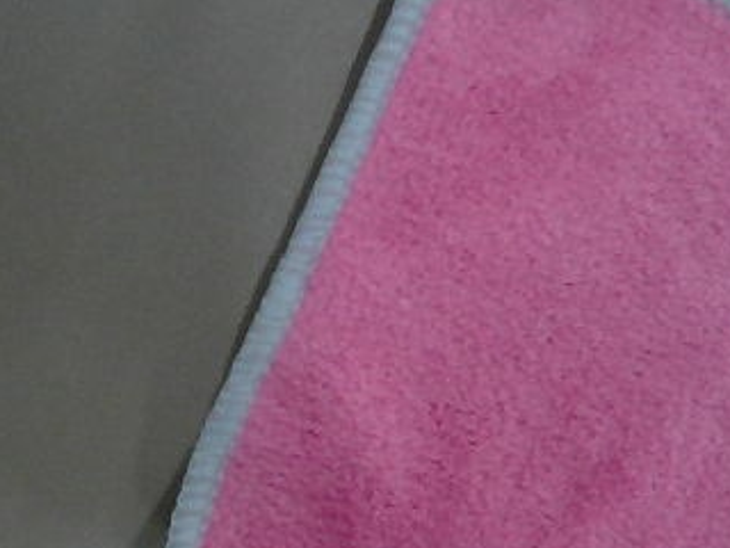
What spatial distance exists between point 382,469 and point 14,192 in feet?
0.276

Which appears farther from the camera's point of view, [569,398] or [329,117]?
[569,398]

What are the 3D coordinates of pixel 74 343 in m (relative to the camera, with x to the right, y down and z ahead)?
(-0.050, 0.012, 0.183)

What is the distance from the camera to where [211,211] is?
190mm

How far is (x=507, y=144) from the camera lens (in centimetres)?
21.0

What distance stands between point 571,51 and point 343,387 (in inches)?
3.23

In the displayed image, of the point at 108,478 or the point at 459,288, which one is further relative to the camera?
the point at 459,288

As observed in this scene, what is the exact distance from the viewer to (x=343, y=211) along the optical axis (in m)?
0.198

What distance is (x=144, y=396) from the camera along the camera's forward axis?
0.617 feet

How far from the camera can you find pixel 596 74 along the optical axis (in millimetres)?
216

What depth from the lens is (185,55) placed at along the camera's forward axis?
0.611ft

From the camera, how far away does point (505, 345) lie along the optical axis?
0.694 feet

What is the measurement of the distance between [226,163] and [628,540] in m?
0.117

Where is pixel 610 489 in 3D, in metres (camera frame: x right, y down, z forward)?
(0.051, 0.045, 0.223)

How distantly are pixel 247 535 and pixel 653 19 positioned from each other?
0.132 meters

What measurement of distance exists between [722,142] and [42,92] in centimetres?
14.2

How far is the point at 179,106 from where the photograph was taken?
18.6cm

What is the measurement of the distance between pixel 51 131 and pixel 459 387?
0.090 m

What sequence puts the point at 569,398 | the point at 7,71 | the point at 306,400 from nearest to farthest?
the point at 7,71 → the point at 306,400 → the point at 569,398

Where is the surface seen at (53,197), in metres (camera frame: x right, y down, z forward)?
(-0.053, -0.013, 0.180)

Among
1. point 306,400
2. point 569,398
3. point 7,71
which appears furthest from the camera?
point 569,398

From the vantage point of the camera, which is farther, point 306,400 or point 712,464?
point 712,464

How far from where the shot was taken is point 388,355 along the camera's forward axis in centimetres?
20.2
